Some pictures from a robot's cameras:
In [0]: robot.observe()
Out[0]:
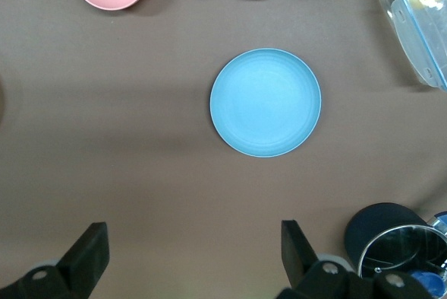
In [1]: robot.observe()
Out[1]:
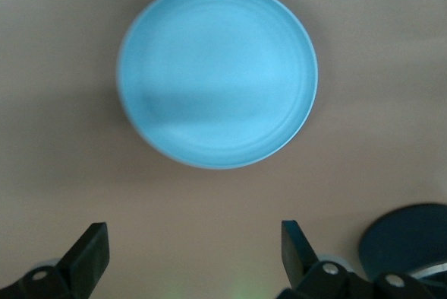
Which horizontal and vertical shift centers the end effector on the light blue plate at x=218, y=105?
16 mm to the right and 54 mm up
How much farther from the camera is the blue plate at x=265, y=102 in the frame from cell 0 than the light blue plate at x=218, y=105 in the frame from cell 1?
225 mm
